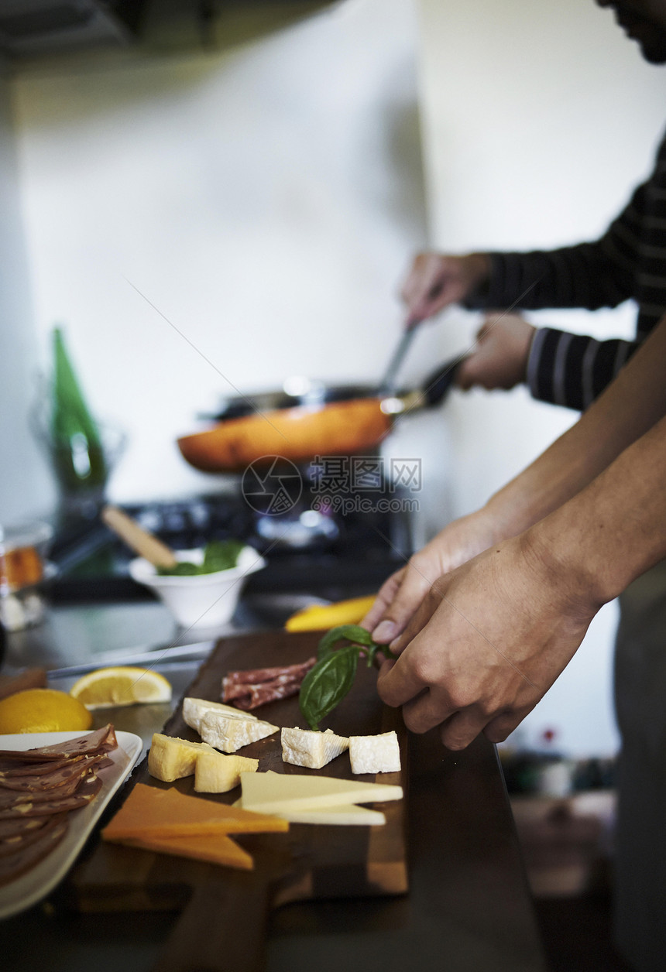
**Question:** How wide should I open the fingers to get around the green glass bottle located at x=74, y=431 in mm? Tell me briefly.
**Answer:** Approximately 67 mm.

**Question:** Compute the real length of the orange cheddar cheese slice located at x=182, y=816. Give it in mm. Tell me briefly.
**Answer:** I'd guess 110 mm.

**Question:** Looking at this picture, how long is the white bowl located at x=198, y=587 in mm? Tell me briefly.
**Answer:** 135 mm, roughly.

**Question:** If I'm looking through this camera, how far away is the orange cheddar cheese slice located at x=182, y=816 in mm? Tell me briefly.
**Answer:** Looks like 713 mm.

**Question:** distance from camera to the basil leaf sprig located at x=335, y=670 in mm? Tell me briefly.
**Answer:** Its depth is about 815 mm.

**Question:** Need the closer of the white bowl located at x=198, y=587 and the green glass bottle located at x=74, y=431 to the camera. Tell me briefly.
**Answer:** Pretty sure it's the white bowl.

